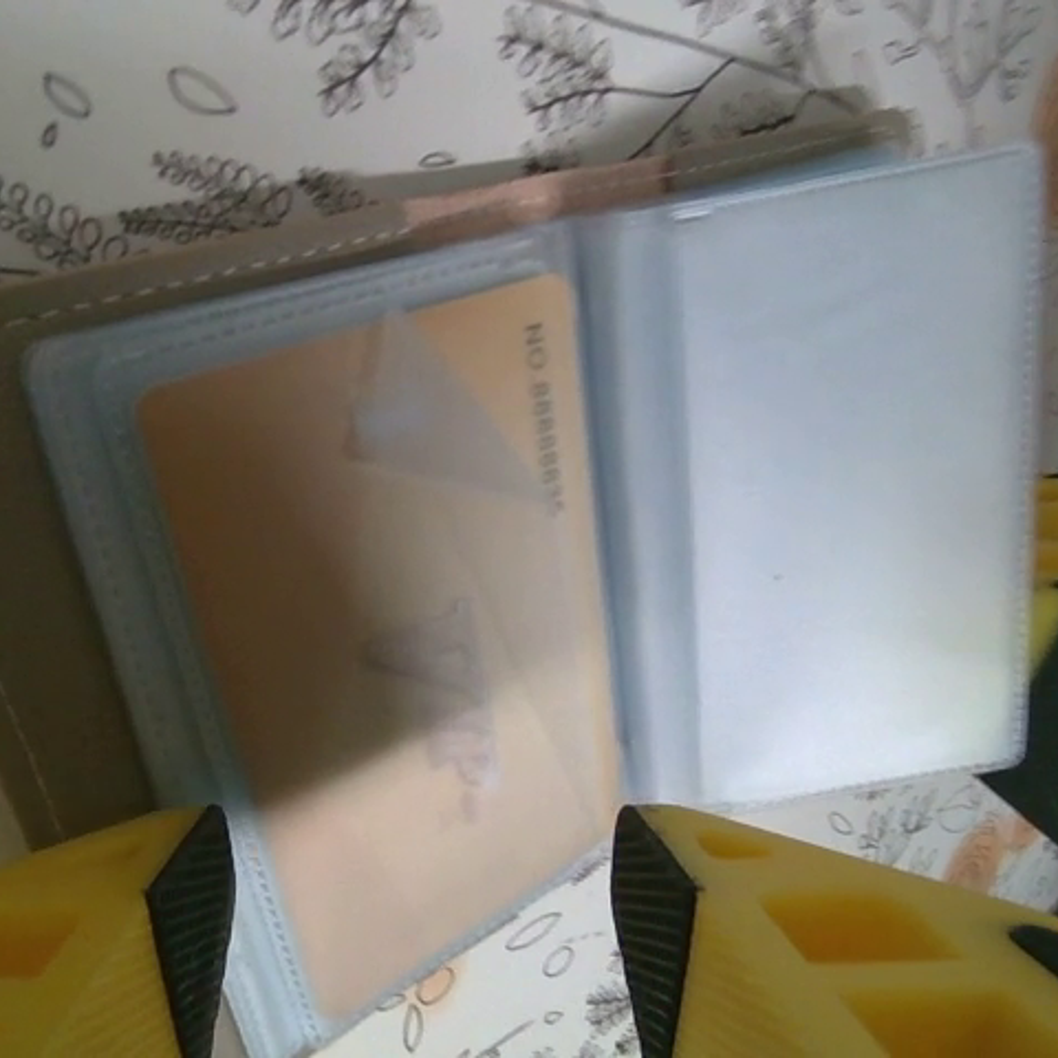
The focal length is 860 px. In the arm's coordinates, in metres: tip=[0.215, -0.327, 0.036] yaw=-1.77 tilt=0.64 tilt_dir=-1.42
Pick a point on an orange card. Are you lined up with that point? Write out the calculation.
Orange card: pixel (358, 730)
Going straight down, the gripper lands at: (362, 794)
Gap right in the image ~ 0.000 m
Gap up in the image ~ 0.009 m
Image right, in the arm's axes = (cos(yaw), sin(yaw)) = (cos(-1.77), sin(-1.77)) = (-0.198, -0.980)
Image up, in the arm's axes = (-sin(yaw), cos(yaw)) = (0.980, -0.198)
Move = gap right * image right + gap up * image up = 0.000 * (-0.198, -0.980) + 0.009 * (0.980, -0.198) = (0.009, -0.002) m
New position = tip + move = (0.215, -0.327) + (0.009, -0.002) = (0.224, -0.329) m
Length of the move = sqrt(0.009**2 + (-0.002)**2) = 0.009 m
Lined up (within 0.02 m)? 0.009 < 0.02, so yes
